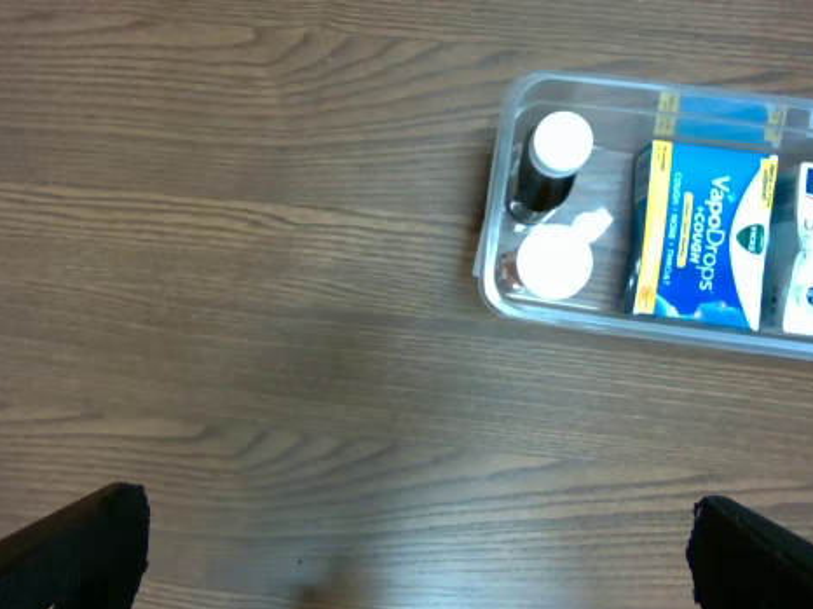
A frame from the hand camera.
> What is the up/down distance the TCP must travel in the tool frame to align with the dark bottle seen at x=557, y=150?
2.2 cm up
> if the hand moves 15 cm straight ahead, does it still fall short of the blue box seen at x=703, y=192
Return a boolean.
true
> Along the approach vector, what's the offset from the TCP to the dark bottle seen at x=557, y=150?
21.9 cm
